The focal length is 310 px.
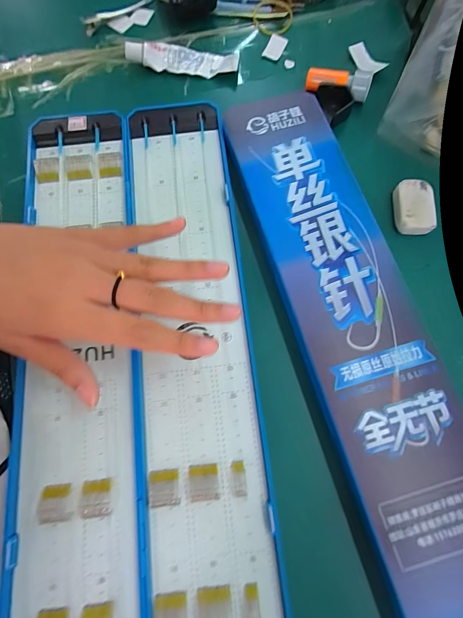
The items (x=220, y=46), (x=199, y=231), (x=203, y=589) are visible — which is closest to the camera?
(x=203, y=589)

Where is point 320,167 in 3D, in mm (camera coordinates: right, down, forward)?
(75, -119, 263)

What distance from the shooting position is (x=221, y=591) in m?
0.196

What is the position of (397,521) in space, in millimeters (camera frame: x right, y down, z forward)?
(101, 130, 191)

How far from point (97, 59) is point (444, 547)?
502 mm

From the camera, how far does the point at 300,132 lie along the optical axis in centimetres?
27.5

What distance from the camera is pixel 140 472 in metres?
0.213

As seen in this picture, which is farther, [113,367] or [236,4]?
[236,4]

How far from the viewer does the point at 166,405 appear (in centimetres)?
23.0

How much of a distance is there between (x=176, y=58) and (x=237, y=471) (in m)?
0.388

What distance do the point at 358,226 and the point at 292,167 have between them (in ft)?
0.245

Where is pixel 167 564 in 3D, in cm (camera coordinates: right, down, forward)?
(-4.2, 16.5, 20.2)

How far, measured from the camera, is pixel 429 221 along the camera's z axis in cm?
25.8

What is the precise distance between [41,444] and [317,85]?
1.275 feet

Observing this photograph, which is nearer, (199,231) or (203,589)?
(203,589)

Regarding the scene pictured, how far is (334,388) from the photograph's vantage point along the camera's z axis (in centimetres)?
21.3

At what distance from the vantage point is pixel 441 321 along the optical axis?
24.8 cm

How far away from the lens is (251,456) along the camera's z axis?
21.9 centimetres

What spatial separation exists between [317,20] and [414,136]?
0.597ft

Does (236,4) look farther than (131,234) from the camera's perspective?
Yes

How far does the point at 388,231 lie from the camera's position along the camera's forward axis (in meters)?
0.271

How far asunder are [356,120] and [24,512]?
43.1 centimetres

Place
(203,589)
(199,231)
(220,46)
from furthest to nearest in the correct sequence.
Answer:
(220,46)
(199,231)
(203,589)
